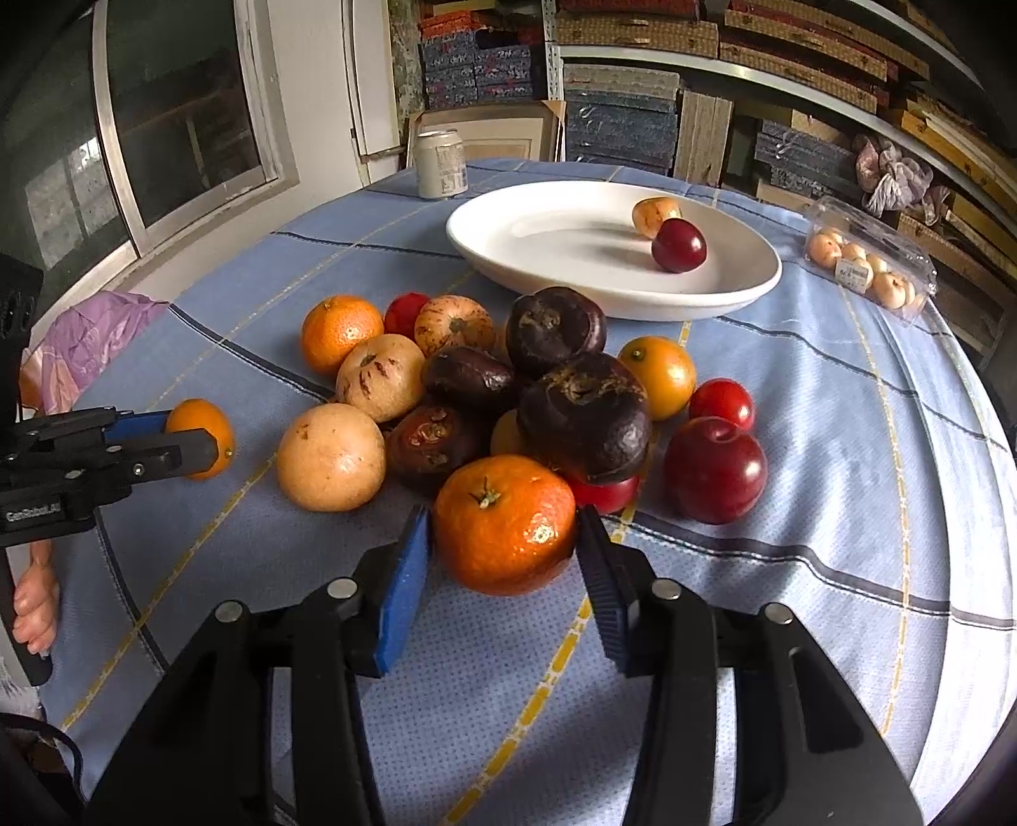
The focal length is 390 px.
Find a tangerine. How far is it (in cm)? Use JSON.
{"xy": [505, 528], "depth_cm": 10.2}
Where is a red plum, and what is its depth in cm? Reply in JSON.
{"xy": [678, 245], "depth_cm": 23.1}
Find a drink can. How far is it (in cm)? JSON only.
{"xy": [440, 164], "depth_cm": 39.8}
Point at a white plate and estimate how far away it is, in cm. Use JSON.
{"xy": [559, 248], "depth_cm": 28.9}
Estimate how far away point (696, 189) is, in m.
0.441
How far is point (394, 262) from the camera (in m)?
0.307
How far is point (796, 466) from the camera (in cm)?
14.4
